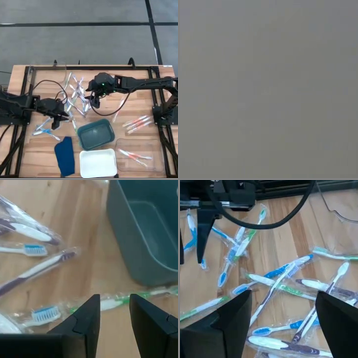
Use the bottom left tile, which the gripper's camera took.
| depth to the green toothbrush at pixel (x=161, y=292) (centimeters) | 23 |
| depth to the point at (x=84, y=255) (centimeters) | 25 |
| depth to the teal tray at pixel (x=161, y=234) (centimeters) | 30 |
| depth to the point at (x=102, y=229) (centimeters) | 28 |
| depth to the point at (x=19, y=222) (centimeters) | 24 |
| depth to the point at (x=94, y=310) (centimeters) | 8 |
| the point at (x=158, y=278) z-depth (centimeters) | 19 |
